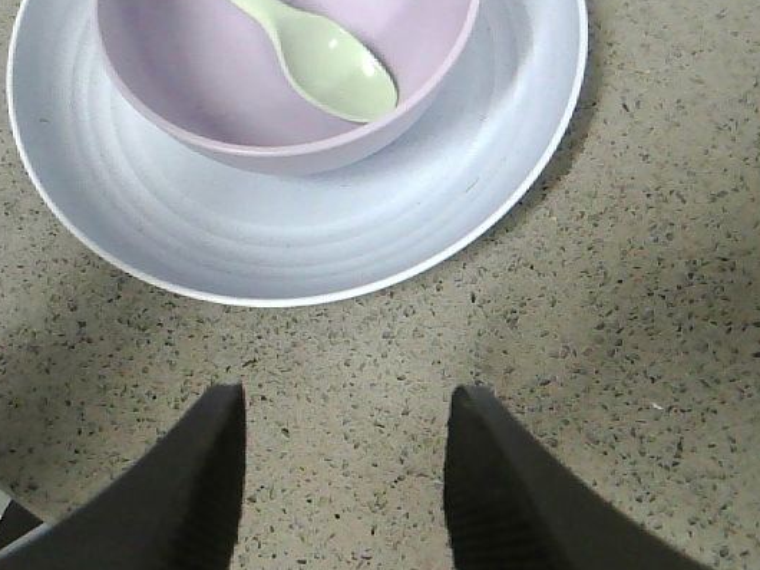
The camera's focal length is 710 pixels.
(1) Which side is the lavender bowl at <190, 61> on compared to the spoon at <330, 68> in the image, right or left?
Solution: Left
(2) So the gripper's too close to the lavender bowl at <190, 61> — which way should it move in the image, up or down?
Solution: Down
